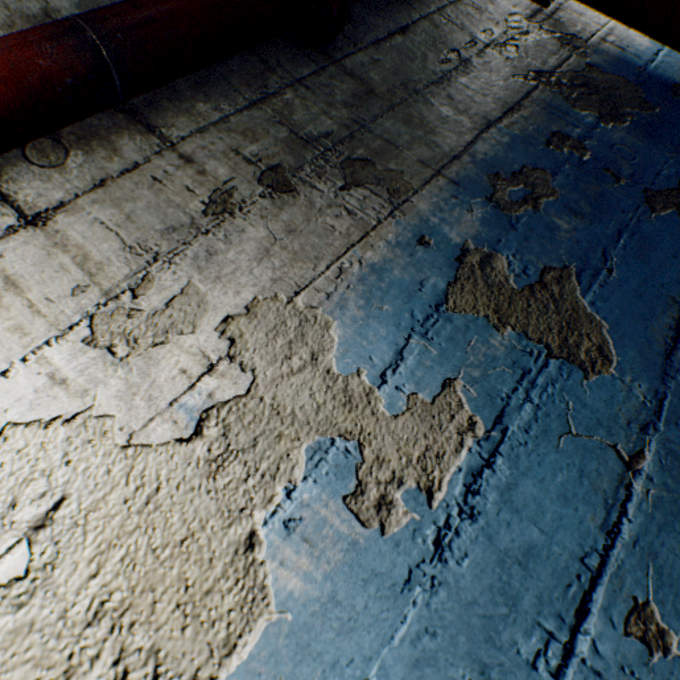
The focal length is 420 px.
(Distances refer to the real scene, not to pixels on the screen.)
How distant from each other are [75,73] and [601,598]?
71.3 inches

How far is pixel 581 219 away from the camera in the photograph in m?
1.60

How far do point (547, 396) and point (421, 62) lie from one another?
1655mm

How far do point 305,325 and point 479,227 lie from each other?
2.44 ft

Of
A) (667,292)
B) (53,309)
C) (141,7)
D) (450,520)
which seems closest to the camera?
(450,520)

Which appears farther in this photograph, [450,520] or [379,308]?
[379,308]

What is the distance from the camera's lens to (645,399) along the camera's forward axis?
1208 mm

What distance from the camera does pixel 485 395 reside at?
44.3 inches

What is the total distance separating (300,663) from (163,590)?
29 cm

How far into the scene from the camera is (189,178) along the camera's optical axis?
1360mm

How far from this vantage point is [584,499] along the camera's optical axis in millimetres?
1014

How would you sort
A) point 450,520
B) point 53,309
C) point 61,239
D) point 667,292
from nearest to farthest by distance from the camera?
point 450,520 → point 53,309 → point 61,239 → point 667,292

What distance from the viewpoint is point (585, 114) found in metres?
2.02

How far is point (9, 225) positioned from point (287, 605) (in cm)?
118

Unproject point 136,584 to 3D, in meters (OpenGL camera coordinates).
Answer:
(-0.39, -0.47, -0.77)

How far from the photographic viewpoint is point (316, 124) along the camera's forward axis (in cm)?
163

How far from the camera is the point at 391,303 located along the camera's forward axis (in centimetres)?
124

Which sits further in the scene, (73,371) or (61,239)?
(61,239)

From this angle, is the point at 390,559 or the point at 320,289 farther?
the point at 320,289

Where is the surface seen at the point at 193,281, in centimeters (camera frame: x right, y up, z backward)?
(-40, 15, -116)

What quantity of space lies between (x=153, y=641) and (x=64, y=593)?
189 millimetres

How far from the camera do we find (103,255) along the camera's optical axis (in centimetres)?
116

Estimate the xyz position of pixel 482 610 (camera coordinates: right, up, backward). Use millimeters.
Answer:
(297, -565, -846)
